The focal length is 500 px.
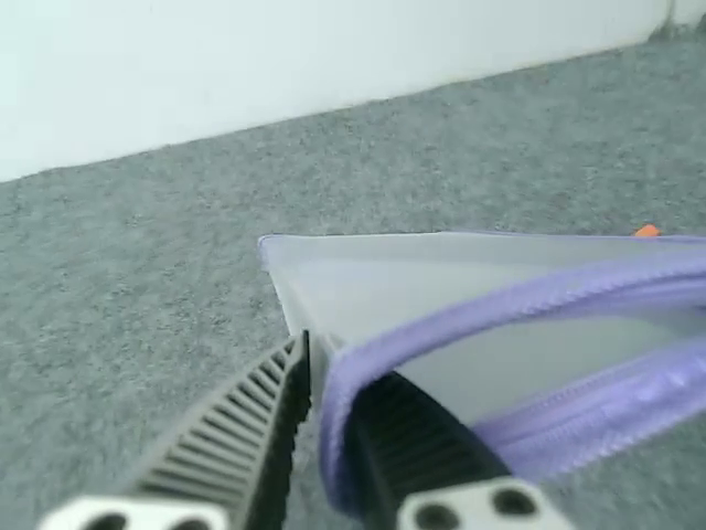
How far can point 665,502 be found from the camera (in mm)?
276

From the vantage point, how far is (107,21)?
39.8 centimetres

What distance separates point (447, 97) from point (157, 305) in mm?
367

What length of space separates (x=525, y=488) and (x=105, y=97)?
1.550 ft

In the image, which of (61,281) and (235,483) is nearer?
(235,483)

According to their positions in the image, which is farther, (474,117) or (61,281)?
(474,117)

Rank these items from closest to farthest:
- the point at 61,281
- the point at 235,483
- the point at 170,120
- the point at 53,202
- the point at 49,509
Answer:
1. the point at 235,483
2. the point at 49,509
3. the point at 61,281
4. the point at 53,202
5. the point at 170,120

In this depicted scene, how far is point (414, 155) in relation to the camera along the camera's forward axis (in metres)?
0.477

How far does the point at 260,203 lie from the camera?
434 mm

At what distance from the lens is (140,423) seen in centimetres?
30.7

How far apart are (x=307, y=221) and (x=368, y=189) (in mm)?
67

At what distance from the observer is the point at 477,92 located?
0.545 metres

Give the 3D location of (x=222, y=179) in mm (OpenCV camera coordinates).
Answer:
(-118, -78, 455)

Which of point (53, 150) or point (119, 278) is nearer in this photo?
point (119, 278)

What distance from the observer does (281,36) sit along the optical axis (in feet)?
1.502

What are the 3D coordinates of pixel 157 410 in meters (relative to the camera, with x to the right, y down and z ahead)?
(-0.122, 0.091, 0.313)

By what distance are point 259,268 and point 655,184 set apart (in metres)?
0.356

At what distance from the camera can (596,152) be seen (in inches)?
18.74

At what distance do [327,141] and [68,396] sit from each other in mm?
310

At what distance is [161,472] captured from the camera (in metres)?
0.082

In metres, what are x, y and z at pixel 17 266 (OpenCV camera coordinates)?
(-0.261, 0.001, 0.390)

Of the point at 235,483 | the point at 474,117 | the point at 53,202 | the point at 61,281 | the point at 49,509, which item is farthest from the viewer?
the point at 474,117

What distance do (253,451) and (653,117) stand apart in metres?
0.566
